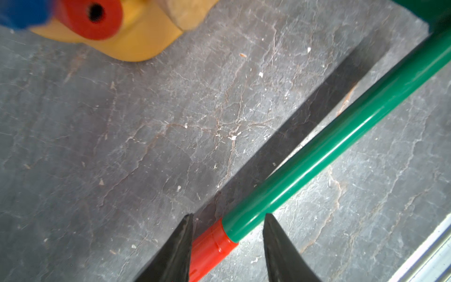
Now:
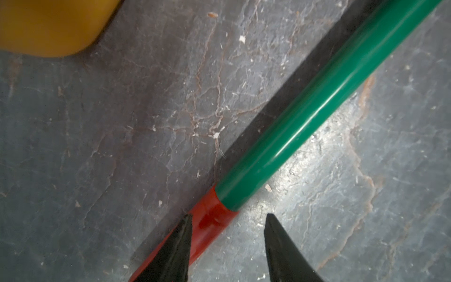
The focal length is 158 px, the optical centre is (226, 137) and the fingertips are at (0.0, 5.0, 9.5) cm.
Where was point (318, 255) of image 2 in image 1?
[300, 242]
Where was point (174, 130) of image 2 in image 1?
[201, 129]
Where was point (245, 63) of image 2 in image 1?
[261, 90]
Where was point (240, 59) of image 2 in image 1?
[258, 87]
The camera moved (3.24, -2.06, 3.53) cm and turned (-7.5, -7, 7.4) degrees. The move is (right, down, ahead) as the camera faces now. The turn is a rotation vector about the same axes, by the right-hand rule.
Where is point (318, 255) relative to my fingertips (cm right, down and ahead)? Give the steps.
Match in image 1: (300, 242)
Lens distortion: small
Without the rotation = (300, 242) rotated by (7.5, 7, -7.4) degrees = (330, 209)
Parallax in y = 209 − 255 = -46 px
Pixels from centre = 209 − 137 = 72 px
Depth = (focal length × move down − pixels from centre × move ahead) / parallax = (158 × (-2.06) − 72 × 3.53) / (-46) = (-325.48 − 254.16) / (-46) = -579.64 / (-46) = 12.6 cm
Right of the camera ≈ 7.4 cm
Down from the camera ≈ 8.9 cm
From the fingertips = (right, down, depth) − fingertips = (7.4, 8.9, 12.6) − (0.0, 5.0, 9.5) = (7.4, 3.9, 3.1) cm
Between the fingers? no
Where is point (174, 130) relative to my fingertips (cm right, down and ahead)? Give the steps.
Match in image 1: (201, 129)
Lens distortion: small
Without the rotation = (201, 129) rotated by (7.5, 7, -7.4) degrees = (218, 110)
Parallax in x = 218 − 174 = 44 px
Pixels from centre = 218 − 226 = -8 px
Depth = (focal length × move right − pixels from centre × move ahead) / parallax = (158 × 3.24 − (-8) × 3.53) / 44 = (511.92 − (-28.24)) / 44 = 540.16 / 44 = 12.3 cm
Right of the camera = (x − centre x) × depth / focal length = (174 − 226) × 12.3 / 158 = -4.0 cm
Down from the camera = (y − centre y) × depth / focal length = (130 − 137) × 12.3 / 158 = -0.5 cm
From the fingertips = (right, down, depth) − fingertips = (-4.0, -0.5, 12.3) − (0.0, 5.0, 9.5) = (-4.0, -5.5, 2.8) cm
Between the fingers? no
